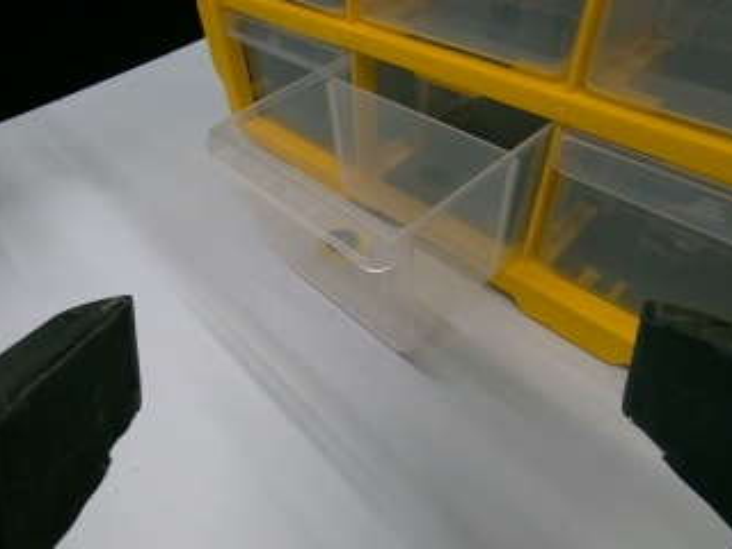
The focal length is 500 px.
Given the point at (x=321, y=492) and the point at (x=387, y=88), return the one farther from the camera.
The point at (x=387, y=88).
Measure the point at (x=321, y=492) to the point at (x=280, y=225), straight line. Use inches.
5.2 inches.
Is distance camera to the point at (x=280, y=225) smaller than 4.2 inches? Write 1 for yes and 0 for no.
0
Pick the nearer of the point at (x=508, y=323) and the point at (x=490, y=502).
The point at (x=490, y=502).
